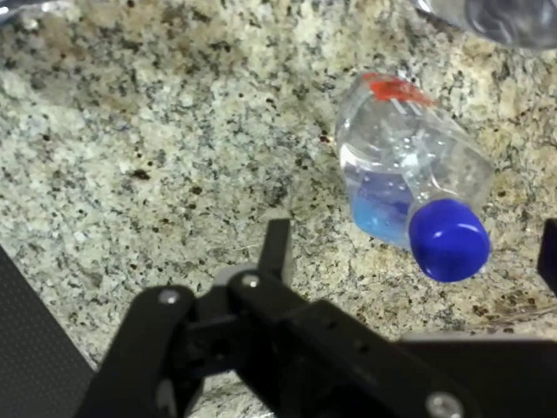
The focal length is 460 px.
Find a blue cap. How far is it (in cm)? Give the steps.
Pixel: (448, 240)
Endpoints: (426, 204), (468, 276)
Span in the image = sqrt((468 - 426)^2 + (276 - 204)^2) = 83 px
True span: about 3.3 cm
Distance = focal length * true span / span in the image = 460 * 3.3 / 83 = 18.3 cm
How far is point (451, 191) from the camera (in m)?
0.203
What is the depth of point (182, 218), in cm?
36.8
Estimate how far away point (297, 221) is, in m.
0.378
